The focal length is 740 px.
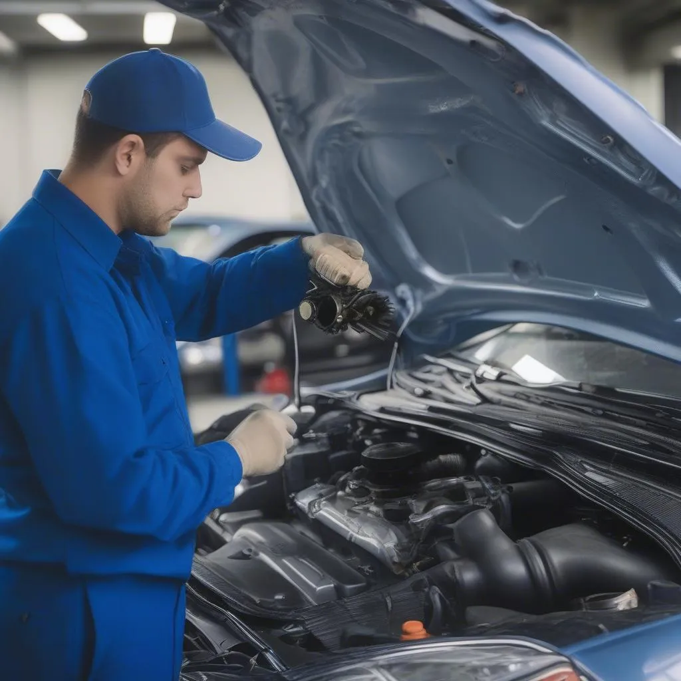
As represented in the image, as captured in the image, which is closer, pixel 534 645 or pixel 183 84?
pixel 534 645

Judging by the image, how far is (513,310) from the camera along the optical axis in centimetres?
213

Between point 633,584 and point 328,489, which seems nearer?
point 633,584

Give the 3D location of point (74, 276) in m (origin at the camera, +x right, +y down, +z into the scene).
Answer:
(-0.39, -0.09, 1.10)

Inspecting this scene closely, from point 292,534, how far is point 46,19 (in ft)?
22.3

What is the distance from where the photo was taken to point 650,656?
102cm

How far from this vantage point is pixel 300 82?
1.77 meters

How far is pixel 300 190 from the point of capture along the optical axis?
2.12 meters

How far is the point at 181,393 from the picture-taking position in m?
1.33

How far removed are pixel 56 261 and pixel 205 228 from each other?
421 centimetres

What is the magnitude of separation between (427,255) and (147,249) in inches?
38.4

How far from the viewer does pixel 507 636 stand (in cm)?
108

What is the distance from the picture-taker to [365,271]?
60.9 inches

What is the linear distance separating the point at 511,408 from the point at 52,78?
7129mm

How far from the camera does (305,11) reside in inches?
58.6

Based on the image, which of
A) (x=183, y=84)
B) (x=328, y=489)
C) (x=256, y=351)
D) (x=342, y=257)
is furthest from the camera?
(x=256, y=351)

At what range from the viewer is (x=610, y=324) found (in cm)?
180

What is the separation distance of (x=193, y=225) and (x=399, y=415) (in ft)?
11.5

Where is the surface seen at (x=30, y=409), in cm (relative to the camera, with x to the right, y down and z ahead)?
(-43, 10, 104)

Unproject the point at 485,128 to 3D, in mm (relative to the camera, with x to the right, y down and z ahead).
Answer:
(302, -442, 1553)

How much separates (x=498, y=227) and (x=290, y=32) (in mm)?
707

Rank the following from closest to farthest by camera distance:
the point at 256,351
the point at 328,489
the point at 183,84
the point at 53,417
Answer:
the point at 53,417 < the point at 183,84 < the point at 328,489 < the point at 256,351

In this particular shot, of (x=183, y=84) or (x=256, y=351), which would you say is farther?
(x=256, y=351)
